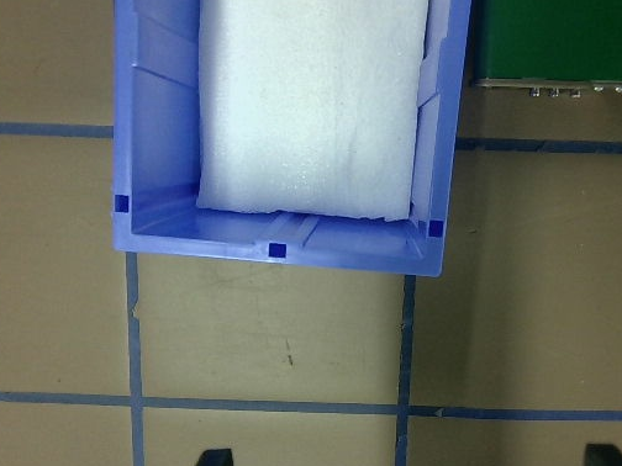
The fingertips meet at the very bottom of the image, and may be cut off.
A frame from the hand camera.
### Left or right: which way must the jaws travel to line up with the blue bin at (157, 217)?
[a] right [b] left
[b] left

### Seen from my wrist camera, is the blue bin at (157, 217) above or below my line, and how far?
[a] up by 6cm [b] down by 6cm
[a] up by 6cm

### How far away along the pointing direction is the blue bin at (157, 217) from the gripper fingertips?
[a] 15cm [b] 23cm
[b] 23cm

